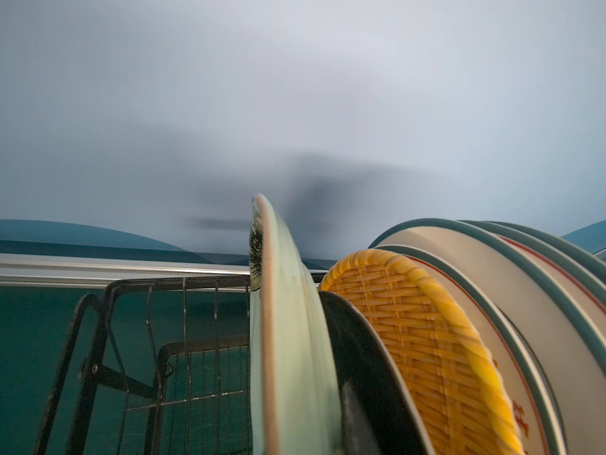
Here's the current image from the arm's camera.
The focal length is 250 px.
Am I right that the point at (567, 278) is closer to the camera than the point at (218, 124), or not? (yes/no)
Yes

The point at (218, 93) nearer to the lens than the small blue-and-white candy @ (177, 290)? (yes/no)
Can't see any small blue-and-white candy

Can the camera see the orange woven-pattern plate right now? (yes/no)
Yes

